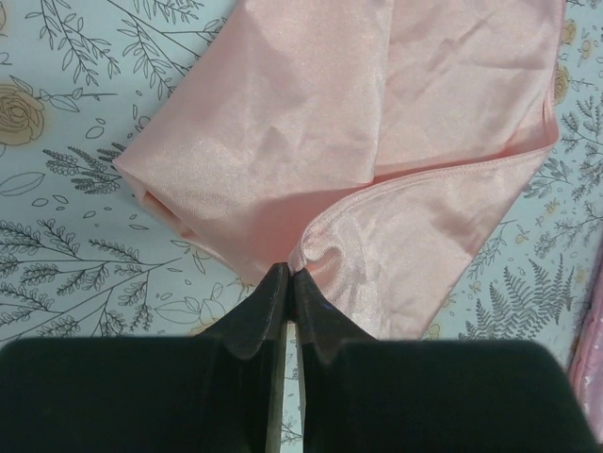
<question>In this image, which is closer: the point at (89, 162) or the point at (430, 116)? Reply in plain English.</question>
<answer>I'd say the point at (89, 162).</answer>
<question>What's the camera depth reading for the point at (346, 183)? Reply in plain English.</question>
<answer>22.3 centimetres or so.</answer>
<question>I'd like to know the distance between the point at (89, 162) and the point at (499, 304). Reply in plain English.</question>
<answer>Estimated: 32.9 centimetres.</answer>
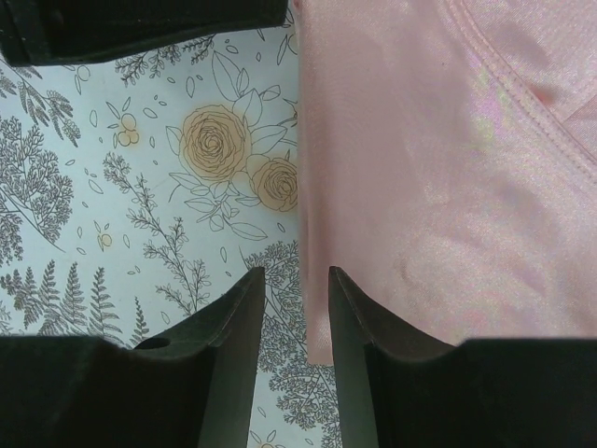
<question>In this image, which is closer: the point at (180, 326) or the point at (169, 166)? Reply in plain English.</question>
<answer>I'd say the point at (180, 326).</answer>
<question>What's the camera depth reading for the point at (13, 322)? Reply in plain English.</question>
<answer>25.4 centimetres or so.</answer>
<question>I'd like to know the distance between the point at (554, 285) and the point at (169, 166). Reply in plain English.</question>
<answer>Estimated: 19.9 centimetres.</answer>
